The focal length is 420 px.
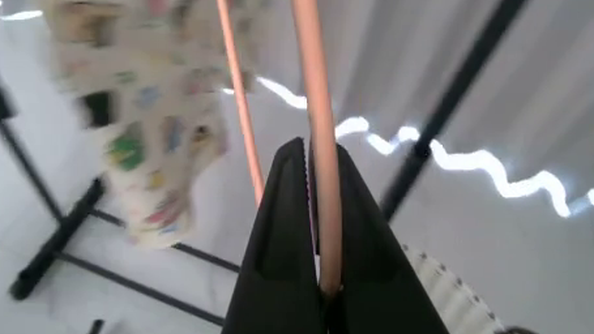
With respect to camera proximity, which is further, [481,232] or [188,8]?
[481,232]

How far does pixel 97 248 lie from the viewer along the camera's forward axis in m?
1.125

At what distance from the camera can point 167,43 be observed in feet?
1.468

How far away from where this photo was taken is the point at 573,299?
124.4cm

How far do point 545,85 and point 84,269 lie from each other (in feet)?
4.169

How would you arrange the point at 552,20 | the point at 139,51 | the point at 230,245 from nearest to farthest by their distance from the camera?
the point at 139,51 < the point at 552,20 < the point at 230,245

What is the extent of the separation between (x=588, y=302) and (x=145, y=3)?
1.402 metres

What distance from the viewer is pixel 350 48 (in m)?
1.202

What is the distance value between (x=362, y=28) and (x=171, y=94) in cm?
77.7

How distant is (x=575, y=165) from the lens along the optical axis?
1221 mm

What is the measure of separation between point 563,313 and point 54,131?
1606 mm

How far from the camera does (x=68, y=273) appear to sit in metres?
1.082

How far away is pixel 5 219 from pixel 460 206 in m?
1.343

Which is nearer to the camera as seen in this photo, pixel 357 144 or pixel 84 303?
pixel 84 303

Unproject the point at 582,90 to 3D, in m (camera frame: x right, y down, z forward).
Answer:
(0.685, -0.184, 1.042)

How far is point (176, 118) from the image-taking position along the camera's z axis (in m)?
0.523

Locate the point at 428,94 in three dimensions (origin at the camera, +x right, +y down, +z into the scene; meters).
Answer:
(0.375, -0.208, 1.227)

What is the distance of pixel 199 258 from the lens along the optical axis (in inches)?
45.25

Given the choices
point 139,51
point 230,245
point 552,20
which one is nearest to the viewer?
point 139,51

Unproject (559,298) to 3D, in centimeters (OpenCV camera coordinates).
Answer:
(74.5, 37.3, 124.1)

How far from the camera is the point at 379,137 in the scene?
4.638 ft

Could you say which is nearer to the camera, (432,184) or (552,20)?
(552,20)

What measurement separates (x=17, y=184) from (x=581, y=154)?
1595 mm
